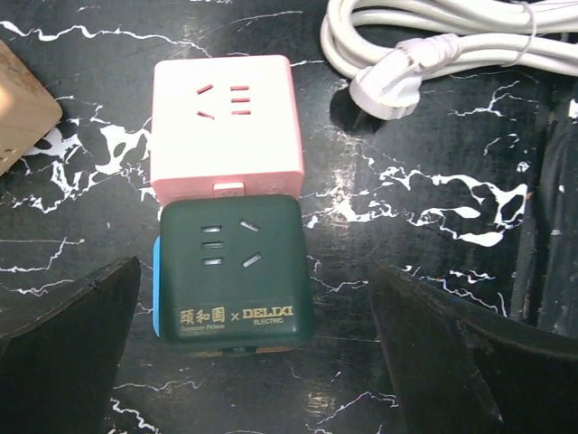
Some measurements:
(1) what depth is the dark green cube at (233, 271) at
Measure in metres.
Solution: 0.141 metres
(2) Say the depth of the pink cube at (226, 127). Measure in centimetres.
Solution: 15.2 centimetres
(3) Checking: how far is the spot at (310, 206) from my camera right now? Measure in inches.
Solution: 9.0 inches
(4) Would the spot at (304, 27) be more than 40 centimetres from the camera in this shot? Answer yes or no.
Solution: No
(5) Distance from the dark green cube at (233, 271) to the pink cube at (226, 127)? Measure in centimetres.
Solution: 5.6 centimetres
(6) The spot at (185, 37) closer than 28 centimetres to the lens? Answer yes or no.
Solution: Yes
